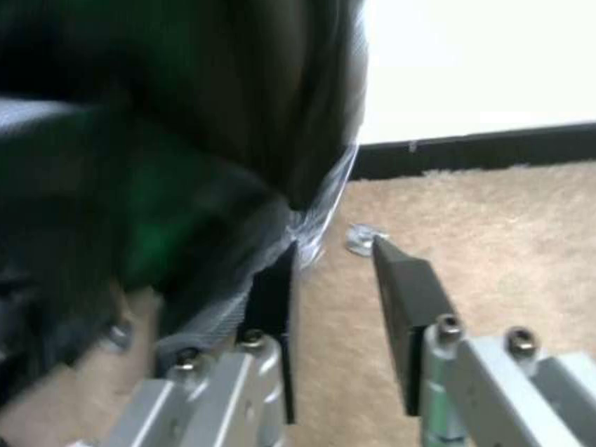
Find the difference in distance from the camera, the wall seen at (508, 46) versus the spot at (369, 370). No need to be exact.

9 cm

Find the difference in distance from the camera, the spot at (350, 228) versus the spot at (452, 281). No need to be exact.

9 cm

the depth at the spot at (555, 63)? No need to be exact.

50 cm

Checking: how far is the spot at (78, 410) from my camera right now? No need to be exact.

44 cm

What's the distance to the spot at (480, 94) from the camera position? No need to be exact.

54 cm

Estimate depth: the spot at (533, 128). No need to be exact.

56 cm

